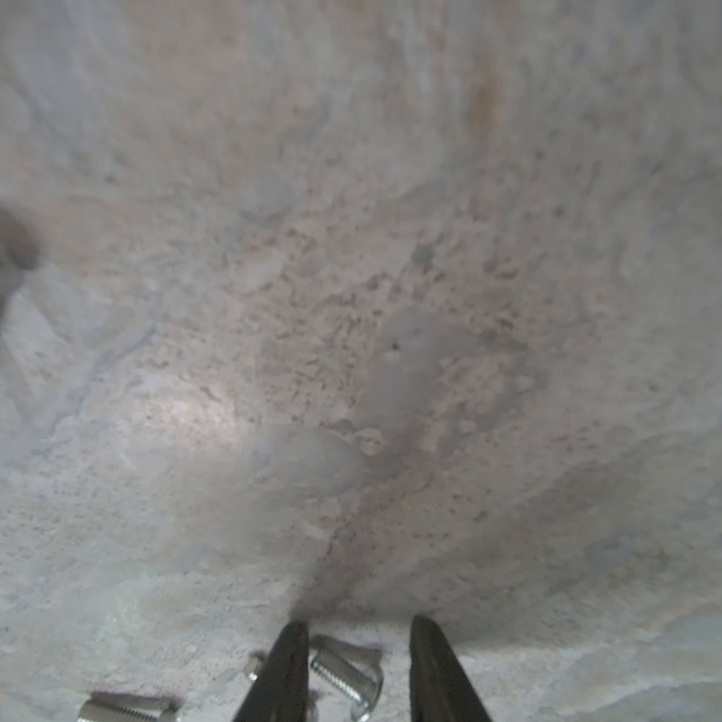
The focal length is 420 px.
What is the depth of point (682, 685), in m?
0.100
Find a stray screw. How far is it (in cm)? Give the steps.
Position in the image: (358, 682)
Endpoints: (330, 650), (375, 706)
Apparent size = sqrt((375 - 330)^2 + (706 - 650)^2) = 72 px
True size: about 1.8 cm
Depth = focal length * true size / apparent size = 420 * 1.8 / 72 = 10.5 cm
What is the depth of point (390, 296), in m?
0.063
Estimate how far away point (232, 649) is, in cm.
10.0
